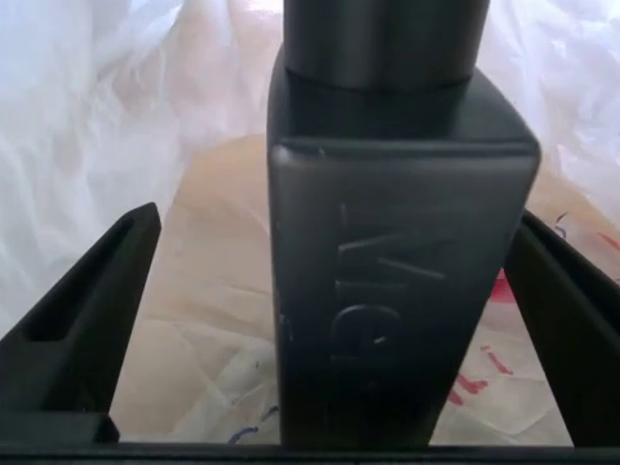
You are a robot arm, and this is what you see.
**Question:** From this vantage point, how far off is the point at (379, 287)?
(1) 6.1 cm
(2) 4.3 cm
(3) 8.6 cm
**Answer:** (1) 6.1 cm

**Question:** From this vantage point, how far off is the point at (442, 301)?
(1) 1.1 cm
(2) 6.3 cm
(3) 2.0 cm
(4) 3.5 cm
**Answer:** (2) 6.3 cm

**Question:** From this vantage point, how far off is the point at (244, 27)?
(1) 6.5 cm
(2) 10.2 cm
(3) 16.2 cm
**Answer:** (3) 16.2 cm

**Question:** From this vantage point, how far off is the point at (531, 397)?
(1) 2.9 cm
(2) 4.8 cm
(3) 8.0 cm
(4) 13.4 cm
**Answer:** (4) 13.4 cm

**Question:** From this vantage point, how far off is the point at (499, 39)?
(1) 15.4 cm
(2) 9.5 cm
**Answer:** (1) 15.4 cm

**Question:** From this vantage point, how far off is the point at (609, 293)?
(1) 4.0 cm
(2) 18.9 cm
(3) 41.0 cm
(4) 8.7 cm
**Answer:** (4) 8.7 cm

